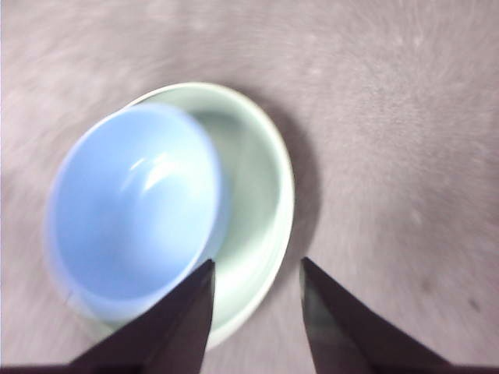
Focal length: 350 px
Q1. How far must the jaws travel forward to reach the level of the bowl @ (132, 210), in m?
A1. 0.150

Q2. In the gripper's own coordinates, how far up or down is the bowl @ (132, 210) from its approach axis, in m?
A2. down 0.048

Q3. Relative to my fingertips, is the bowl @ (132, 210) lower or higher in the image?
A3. Higher.

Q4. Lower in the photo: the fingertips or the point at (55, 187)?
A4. The fingertips.

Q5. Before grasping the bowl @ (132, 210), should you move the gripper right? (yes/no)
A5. No.

